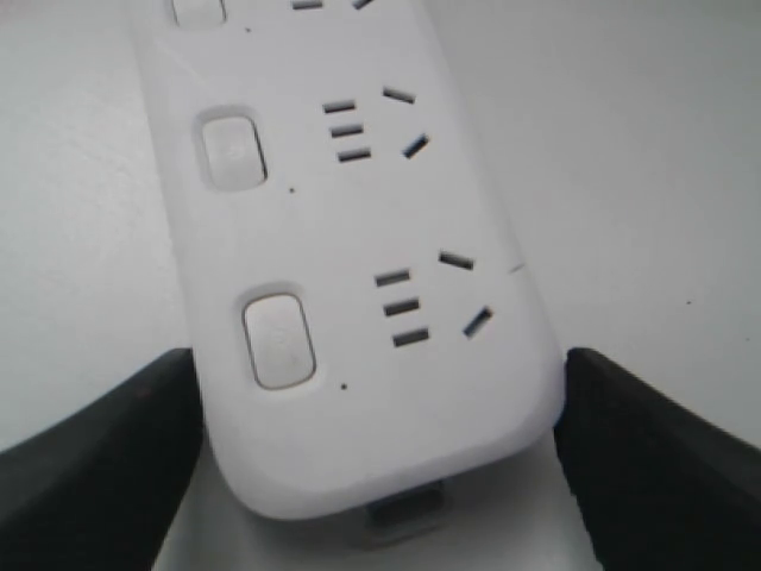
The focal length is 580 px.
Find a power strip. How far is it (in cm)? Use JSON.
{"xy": [356, 225], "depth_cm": 10.8}
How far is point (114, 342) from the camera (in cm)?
13.1
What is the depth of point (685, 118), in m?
0.18
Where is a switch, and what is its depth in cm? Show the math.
Pixel: (277, 340)
Edges: (268, 296), (289, 386)
Size in pixels = √((289 - 268)² + (386 - 296)²) = 92 px
True size ≈ 1.6 cm
Depth = focal length × true size / size in pixels = 580 × 1.6 / 92 = 10.1 cm
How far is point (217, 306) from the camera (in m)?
0.10
